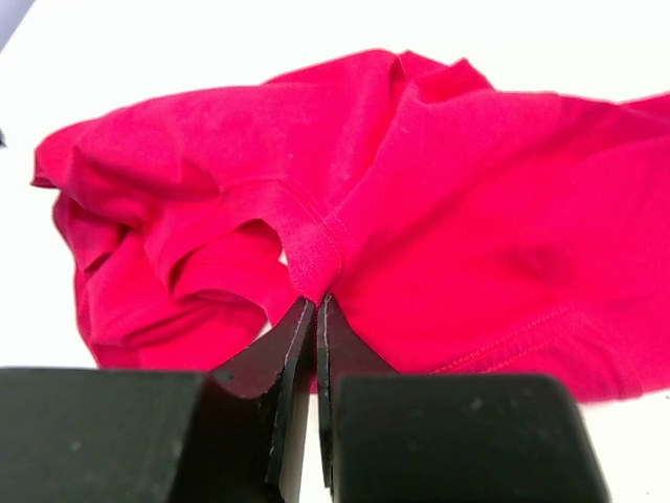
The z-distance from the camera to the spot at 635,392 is 185 mm.
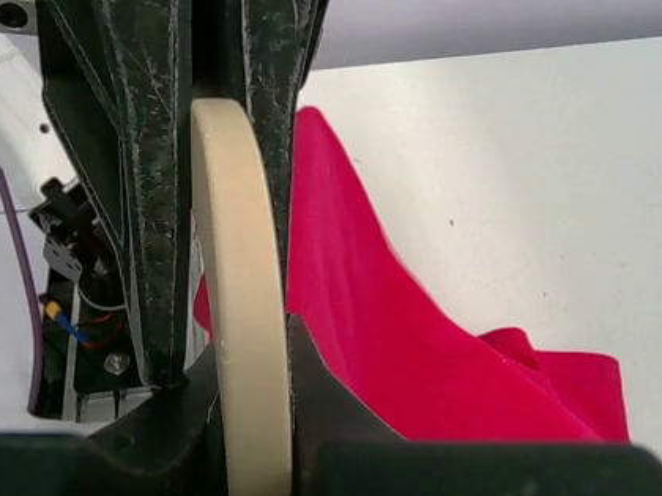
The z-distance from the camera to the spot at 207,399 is 92 mm.
